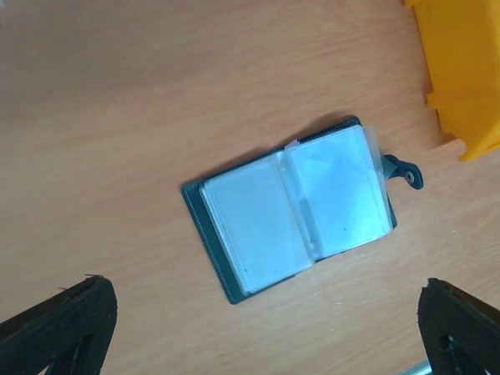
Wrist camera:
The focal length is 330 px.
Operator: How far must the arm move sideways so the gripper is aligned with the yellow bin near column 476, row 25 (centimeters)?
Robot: It comes to 14.5 cm right.
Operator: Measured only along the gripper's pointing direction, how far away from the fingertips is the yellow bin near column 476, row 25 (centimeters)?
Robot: Estimated 18.4 cm.
